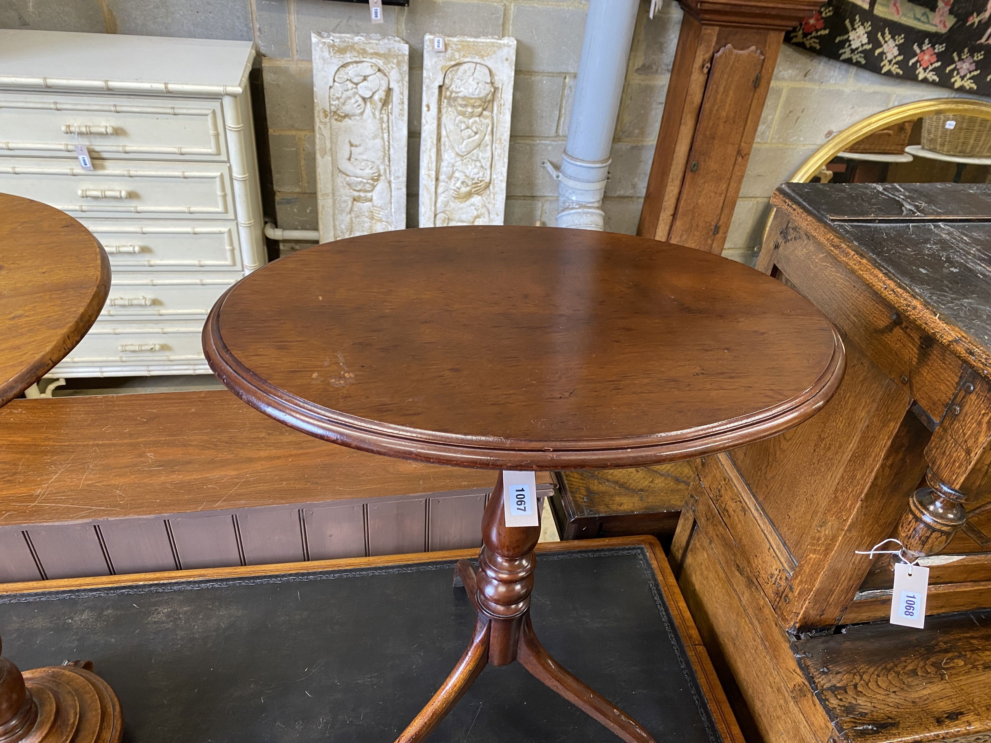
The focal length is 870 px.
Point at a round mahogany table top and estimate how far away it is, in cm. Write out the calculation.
Pixel: (520, 350)
Edges: (203, 335), (842, 360)
Apparent size = sqrt((842 - 203)^2 + (360 - 335)^2) = 639 px
True size: about 55.9 cm
Distance = focal length * true size / apparent size = 870 * 55.9 / 639 = 76.1 cm
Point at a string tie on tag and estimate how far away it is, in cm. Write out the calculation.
Pixel: (891, 552)
Edges: (854, 550), (918, 559)
Apparent size = sqrt((918 - 854)^2 + (559 - 550)^2) = 65 px
True size: about 6.4 cm
Distance = focal length * true size / apparent size = 870 * 6.4 / 65 = 85.7 cm
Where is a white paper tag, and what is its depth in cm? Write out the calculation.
Pixel: (909, 595)
Edges: (908, 626), (911, 565)
Apparent size = sqrt((911 - 908)^2 + (626 - 565)^2) = 61 px
True size: about 5.9 cm
Distance = focal length * true size / apparent size = 870 * 5.9 / 61 = 84.1 cm
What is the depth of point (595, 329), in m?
0.804
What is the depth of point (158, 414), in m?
1.221
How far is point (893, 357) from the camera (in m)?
0.840
